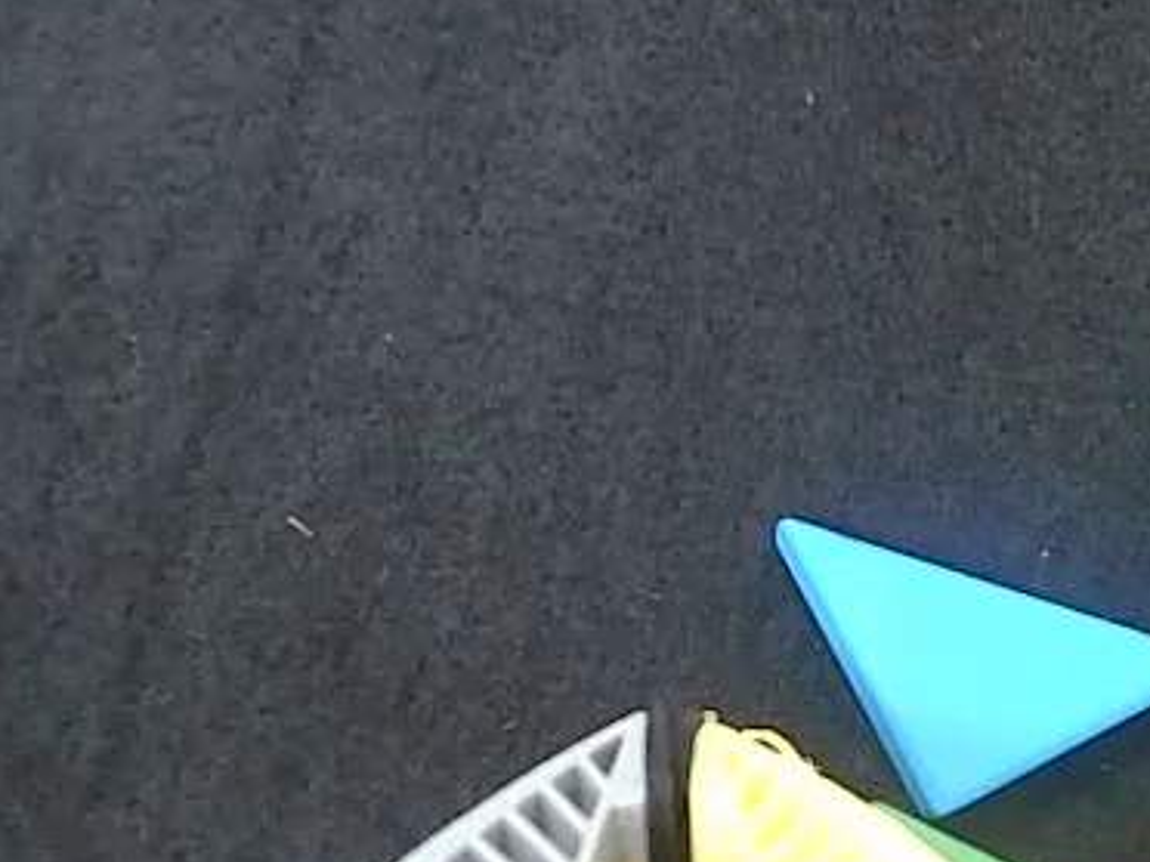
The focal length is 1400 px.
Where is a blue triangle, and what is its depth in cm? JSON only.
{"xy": [981, 681], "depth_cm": 14.1}
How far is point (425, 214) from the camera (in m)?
0.158
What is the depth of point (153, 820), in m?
0.140
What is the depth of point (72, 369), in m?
0.151
